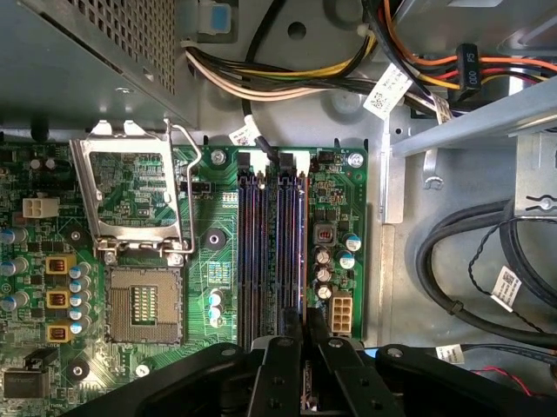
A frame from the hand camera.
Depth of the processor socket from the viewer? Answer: 18.6 cm
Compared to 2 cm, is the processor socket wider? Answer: Yes
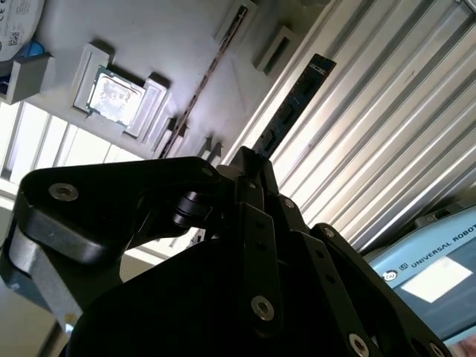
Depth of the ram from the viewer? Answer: 13.5 cm
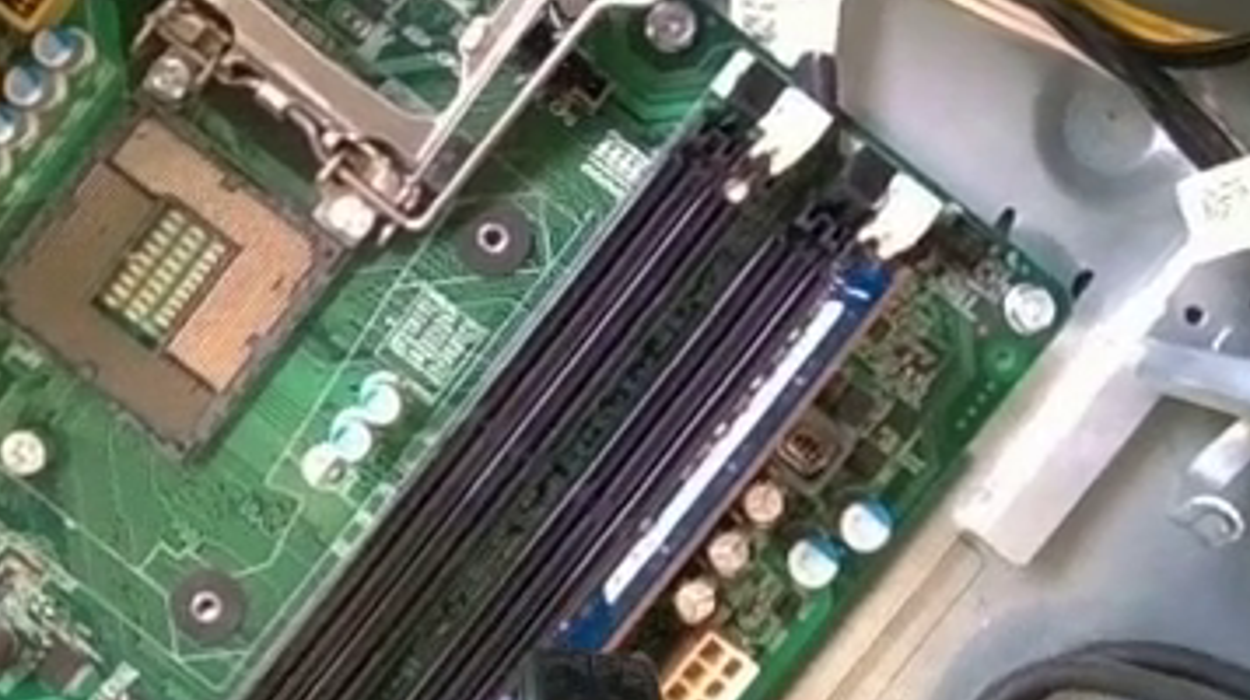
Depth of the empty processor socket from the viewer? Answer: 22.0 cm
